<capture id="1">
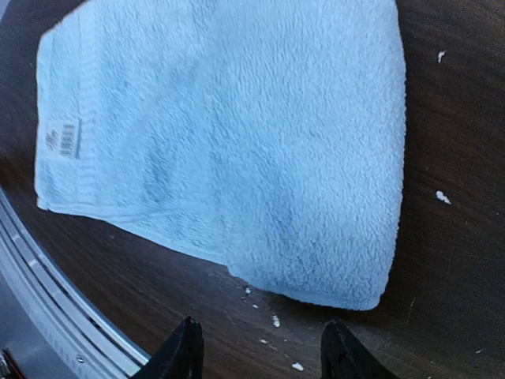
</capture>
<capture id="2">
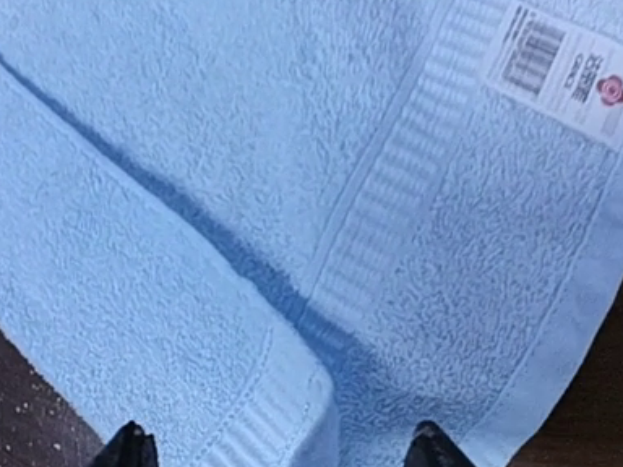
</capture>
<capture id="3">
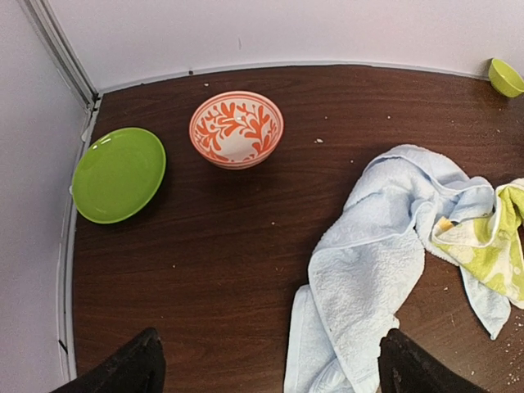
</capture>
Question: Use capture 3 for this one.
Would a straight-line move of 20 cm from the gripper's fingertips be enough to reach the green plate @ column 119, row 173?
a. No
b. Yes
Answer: a. No

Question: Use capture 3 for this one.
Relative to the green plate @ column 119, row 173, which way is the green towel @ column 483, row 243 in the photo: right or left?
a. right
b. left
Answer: a. right

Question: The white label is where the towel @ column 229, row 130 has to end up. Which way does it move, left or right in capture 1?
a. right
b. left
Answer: b. left

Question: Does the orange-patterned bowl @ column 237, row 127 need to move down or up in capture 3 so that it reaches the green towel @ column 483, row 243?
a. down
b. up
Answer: a. down

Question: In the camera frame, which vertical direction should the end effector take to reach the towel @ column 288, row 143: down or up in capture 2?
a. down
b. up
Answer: b. up

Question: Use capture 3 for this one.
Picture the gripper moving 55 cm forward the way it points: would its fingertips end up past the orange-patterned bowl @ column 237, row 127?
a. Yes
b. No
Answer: a. Yes

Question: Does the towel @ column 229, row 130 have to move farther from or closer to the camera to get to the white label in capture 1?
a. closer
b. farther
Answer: b. farther

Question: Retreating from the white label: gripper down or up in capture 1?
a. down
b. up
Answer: a. down

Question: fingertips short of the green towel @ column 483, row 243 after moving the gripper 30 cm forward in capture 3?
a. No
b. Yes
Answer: a. No

